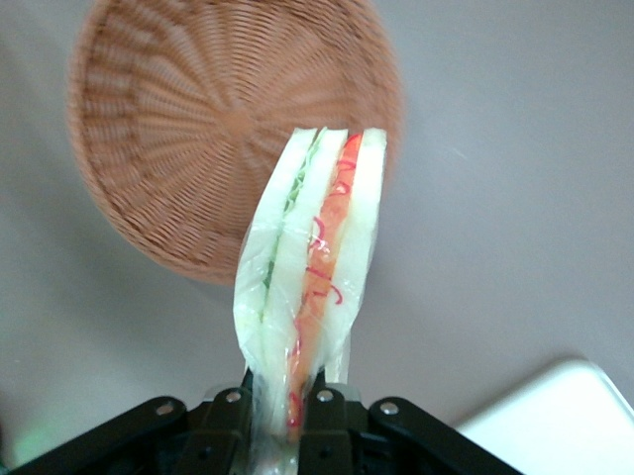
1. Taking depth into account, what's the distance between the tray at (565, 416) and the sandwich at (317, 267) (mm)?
417 mm.
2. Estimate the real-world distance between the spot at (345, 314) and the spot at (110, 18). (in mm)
345 mm.
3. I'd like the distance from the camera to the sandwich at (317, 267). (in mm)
131 mm.
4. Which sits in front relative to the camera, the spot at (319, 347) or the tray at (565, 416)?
The spot at (319, 347).
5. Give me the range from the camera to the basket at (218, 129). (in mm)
371 mm.
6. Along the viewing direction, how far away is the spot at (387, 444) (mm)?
103 mm.
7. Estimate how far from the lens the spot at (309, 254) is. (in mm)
132 mm.
